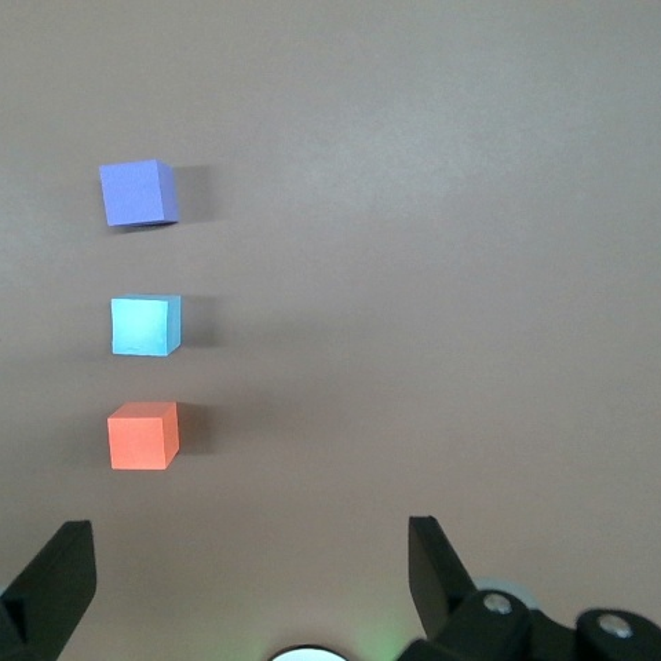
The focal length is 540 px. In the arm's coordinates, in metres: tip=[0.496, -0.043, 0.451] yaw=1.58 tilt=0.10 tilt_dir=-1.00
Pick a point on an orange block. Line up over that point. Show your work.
Orange block: pixel (143, 433)
Spot straight below the gripper: (306, 318)
Gap right in the picture ≈ -0.176 m
Gap up in the picture ≈ -0.119 m
Picture right, in the arm's axes = (cos(yaw), sin(yaw)) = (cos(1.58), sin(1.58)) = (-0.009, 1.000)
Picture up, in the arm's axes = (-sin(yaw), cos(yaw)) = (-1.000, -0.009)
Move = gap right * picture right + gap up * picture up = -0.176 * (-0.009, 1.000) + (-0.119) * (-1.000, -0.009) = (0.121, -0.175) m
Goal = tip + move = (0.496, -0.043) + (0.121, -0.175) = (0.617, -0.218) m
Distance to move = sqrt(0.121^2 + (-0.175)^2) = 0.213 m
Lined up before moving (within 0.02 m)? 0.213 >= 0.02, so no
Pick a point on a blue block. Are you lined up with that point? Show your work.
Blue block: pixel (138, 189)
Spot straight below the gripper: (306, 318)
Gap right in the picture ≈ -0.167 m
Gap up in the picture ≈ 0.141 m
Picture right, in the arm's axes = (cos(yaw), sin(yaw)) = (cos(1.58), sin(1.58)) = (-0.009, 1.000)
Picture up, in the arm's axes = (-sin(yaw), cos(yaw)) = (-1.000, -0.009)
Move = gap right * picture right + gap up * picture up = -0.167 * (-0.009, 1.000) + 0.141 * (-1.000, -0.009) = (-0.139, -0.168) m
Goal = tip + move = (0.496, -0.043) + (-0.139, -0.168) = (0.357, -0.211) m
Distance to move = sqrt((-0.139)^2 + (-0.168)^2) = 0.218 m
Lined up (within 0.02 m)? 0.218 >= 0.02, so no
